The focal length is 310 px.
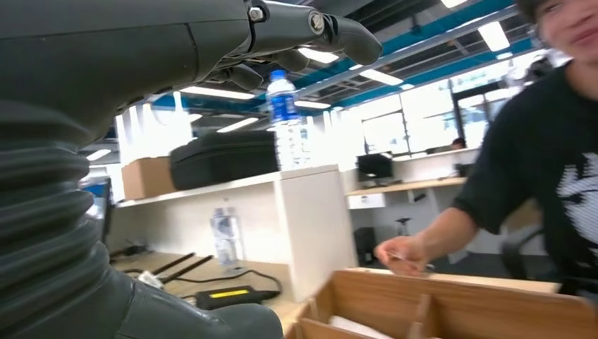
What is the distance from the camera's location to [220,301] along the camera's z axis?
49.1 cm

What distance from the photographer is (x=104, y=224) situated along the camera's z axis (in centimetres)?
109.4

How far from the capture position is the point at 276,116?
0.631 meters
